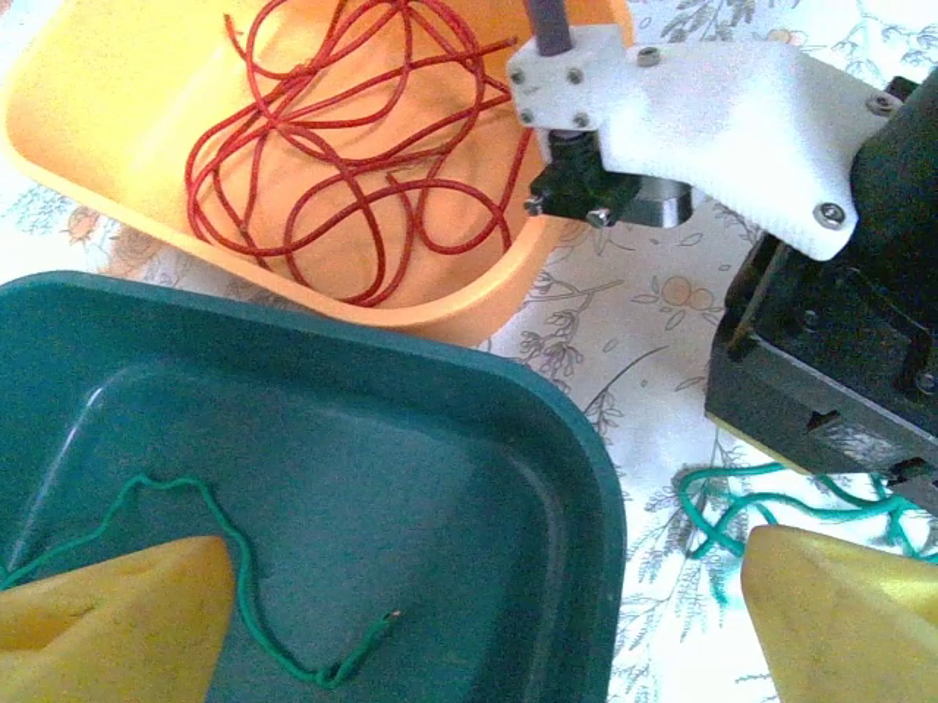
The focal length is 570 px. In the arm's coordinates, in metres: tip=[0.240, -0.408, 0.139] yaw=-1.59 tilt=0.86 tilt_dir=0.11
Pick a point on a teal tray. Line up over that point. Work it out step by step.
Teal tray: pixel (418, 476)
Where the gripper would land: (535, 576)
Error right in the picture: about -0.043 m
Error up in the picture: about 0.036 m
Picture right, in the arm's axes = (cos(yaw), sin(yaw)) = (cos(-1.59), sin(-1.59)) = (-0.019, -1.000)
Picture up, in the arm's axes = (-sin(yaw), cos(yaw)) = (1.000, -0.019)
Move = error right * picture right + error up * picture up = -0.043 * (-0.019, -1.000) + 0.036 * (1.000, -0.019) = (0.037, 0.042) m
Target = tip + move = (0.240, -0.408) + (0.037, 0.042) = (0.277, -0.366) m
Length of the move = sqrt(0.037^2 + 0.042^2) = 0.056 m
Lined up already (within 0.02 m)? 0.056 >= 0.02, so no
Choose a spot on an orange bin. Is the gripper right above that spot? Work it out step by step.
Orange bin: pixel (115, 91)
Where the gripper would land: (535, 576)
Error right in the picture: about -0.187 m
Error up in the picture: about 0.218 m
Picture right, in the arm's axes = (cos(yaw), sin(yaw)) = (cos(-1.59), sin(-1.59)) = (-0.019, -1.000)
Picture up, in the arm's axes = (-sin(yaw), cos(yaw)) = (1.000, -0.019)
Move = error right * picture right + error up * picture up = -0.187 * (-0.019, -1.000) + 0.218 * (1.000, -0.019) = (0.222, 0.183) m
Target = tip + move = (0.240, -0.408) + (0.222, 0.183) = (0.462, -0.225) m
Length of the move = sqrt(0.222^2 + 0.183^2) = 0.288 m
Lined up (within 0.02 m)? 0.288 >= 0.02, so no
